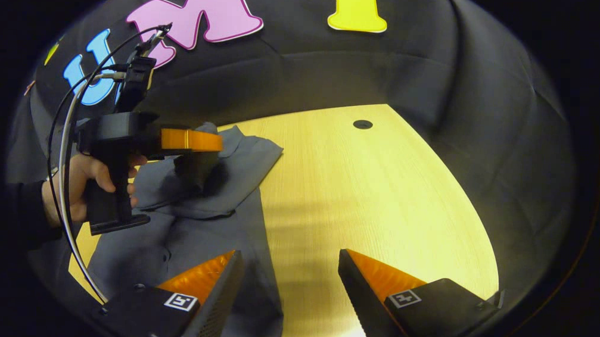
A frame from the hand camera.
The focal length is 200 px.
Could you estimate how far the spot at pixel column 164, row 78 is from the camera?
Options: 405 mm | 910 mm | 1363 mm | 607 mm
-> 405 mm
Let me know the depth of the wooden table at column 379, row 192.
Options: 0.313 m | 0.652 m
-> 0.313 m
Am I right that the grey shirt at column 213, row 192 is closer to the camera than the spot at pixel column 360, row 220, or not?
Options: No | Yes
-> No
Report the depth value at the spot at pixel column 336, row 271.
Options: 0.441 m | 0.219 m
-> 0.219 m
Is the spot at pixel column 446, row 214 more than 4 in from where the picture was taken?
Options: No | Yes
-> Yes
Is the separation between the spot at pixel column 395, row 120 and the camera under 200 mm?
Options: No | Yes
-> No
